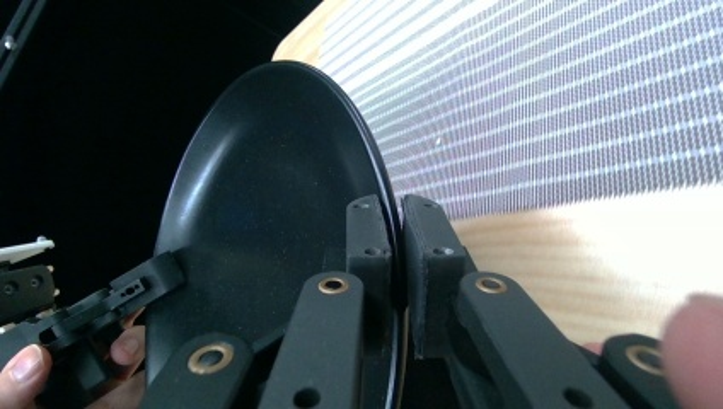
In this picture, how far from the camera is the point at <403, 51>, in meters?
About 0.321 m

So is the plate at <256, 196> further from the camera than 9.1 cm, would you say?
Yes

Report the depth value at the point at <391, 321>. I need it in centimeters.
About 8.5 cm

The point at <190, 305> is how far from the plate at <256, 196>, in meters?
About 0.084 m

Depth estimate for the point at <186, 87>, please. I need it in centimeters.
About 101.3 cm

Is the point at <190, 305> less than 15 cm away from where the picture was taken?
No

